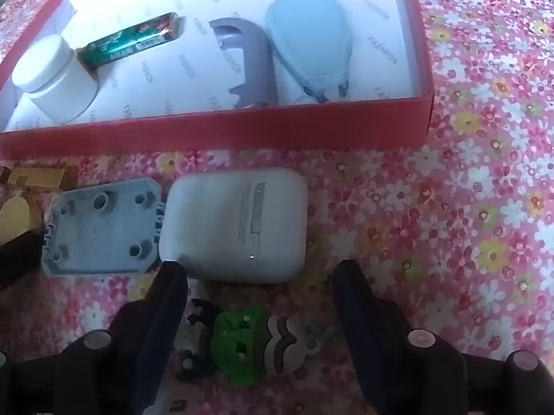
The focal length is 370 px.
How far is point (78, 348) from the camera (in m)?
0.070
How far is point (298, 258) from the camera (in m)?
0.118
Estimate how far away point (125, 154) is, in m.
0.178
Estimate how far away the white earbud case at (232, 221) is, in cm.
13.1
